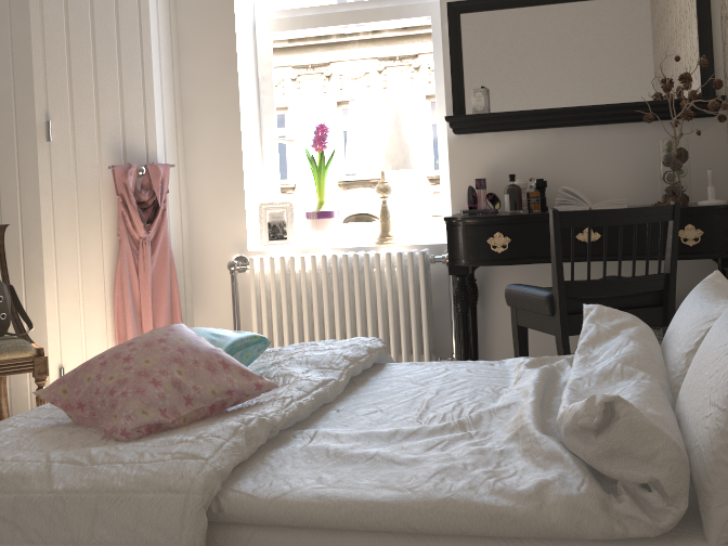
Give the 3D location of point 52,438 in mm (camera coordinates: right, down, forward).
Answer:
(-605, 319, 1874)

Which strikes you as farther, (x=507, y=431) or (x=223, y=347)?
(x=223, y=347)

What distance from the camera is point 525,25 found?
13.1 feet

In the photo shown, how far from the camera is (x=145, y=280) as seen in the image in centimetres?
409

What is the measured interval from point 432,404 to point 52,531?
86cm

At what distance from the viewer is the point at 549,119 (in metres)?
3.96

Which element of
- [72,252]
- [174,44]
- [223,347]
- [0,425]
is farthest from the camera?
[174,44]

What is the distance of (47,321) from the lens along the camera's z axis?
395cm

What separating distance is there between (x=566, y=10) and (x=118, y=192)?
2029 mm

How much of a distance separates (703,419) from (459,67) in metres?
2.79

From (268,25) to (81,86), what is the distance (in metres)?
1.00

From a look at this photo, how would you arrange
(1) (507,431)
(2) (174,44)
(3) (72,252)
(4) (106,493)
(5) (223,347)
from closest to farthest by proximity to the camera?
(4) (106,493), (1) (507,431), (5) (223,347), (3) (72,252), (2) (174,44)

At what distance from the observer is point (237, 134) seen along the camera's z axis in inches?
171

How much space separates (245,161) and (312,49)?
25.2 inches

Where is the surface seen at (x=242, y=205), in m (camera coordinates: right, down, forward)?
(-0.56, -0.31, 4.38)

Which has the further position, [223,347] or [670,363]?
[223,347]

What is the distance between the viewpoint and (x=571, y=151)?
4.00m

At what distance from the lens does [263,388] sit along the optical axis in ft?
6.63

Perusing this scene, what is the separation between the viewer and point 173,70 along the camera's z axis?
4.33 m

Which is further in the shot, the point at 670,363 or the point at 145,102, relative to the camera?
the point at 145,102

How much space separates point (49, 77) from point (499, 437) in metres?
2.84

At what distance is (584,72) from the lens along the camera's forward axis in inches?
155

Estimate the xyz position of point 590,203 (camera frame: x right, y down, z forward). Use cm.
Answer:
(92, -29, 390)
